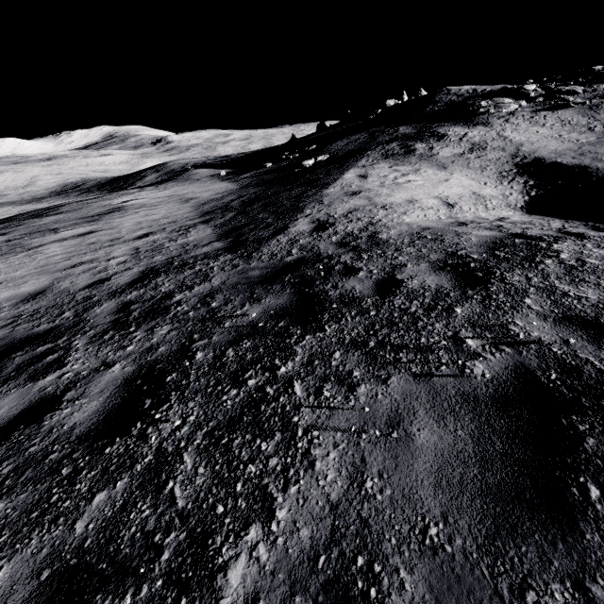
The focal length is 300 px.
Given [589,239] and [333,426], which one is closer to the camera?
[333,426]

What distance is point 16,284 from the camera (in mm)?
6695

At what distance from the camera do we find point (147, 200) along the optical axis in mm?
16922

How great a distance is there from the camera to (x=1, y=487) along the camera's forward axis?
216 cm

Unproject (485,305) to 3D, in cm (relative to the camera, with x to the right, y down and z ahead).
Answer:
(199, 4, 327)

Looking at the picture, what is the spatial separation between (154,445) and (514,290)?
3.94 meters

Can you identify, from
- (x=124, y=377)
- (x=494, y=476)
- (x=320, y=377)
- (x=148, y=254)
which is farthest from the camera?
(x=148, y=254)

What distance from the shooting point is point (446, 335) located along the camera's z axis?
289 cm

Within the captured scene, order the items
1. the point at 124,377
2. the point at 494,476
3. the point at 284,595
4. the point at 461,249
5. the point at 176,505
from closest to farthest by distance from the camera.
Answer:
the point at 284,595
the point at 494,476
the point at 176,505
the point at 124,377
the point at 461,249

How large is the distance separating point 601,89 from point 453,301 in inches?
1162

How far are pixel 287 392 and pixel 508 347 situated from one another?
1.94 meters

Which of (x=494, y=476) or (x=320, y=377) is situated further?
(x=320, y=377)

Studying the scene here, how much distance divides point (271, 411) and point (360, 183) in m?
10.5

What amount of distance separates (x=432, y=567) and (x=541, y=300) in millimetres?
2926

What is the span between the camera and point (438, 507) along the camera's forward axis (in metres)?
1.58

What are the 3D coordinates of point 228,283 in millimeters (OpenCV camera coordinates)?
(-1254, -315, 5176)

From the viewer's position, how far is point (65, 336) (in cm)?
424

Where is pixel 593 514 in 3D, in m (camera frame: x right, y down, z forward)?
(1.39, 1.02, 1.45)

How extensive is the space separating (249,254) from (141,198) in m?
15.0

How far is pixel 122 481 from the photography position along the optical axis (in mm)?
2037

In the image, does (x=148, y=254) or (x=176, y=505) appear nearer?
(x=176, y=505)

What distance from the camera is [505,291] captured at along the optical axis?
348 centimetres

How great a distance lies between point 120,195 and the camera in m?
20.0
